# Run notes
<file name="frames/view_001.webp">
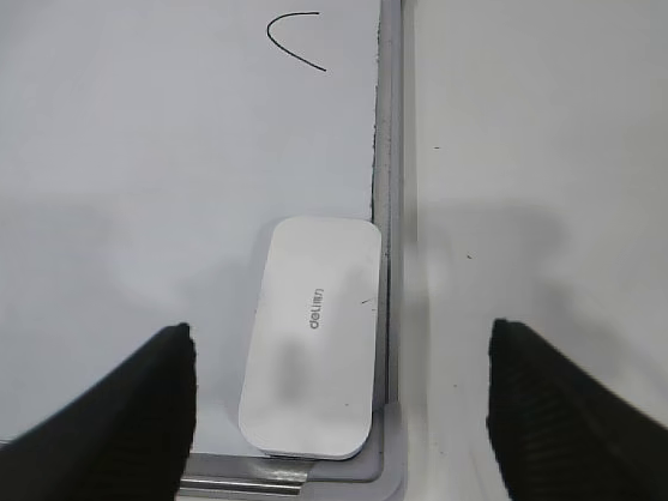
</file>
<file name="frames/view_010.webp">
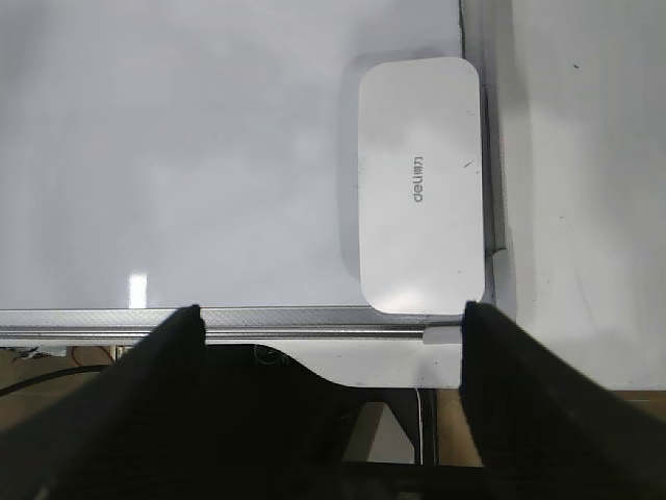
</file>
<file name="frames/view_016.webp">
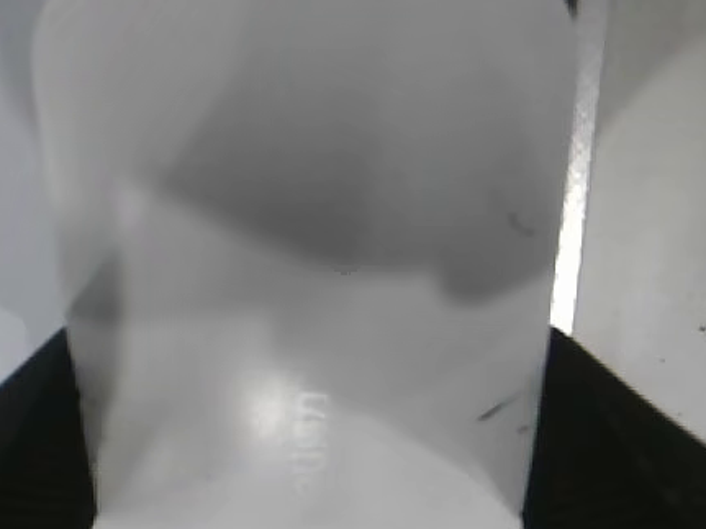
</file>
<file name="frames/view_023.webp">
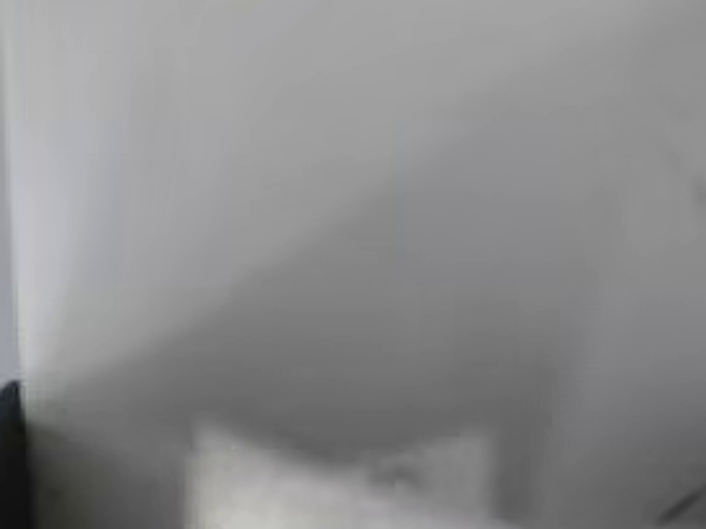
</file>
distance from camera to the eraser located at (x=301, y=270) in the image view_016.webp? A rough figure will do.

I'd say 10cm.

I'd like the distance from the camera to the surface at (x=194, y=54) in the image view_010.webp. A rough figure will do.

It's 33cm away.

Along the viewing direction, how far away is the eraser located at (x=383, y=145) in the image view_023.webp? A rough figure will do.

Approximately 10cm.

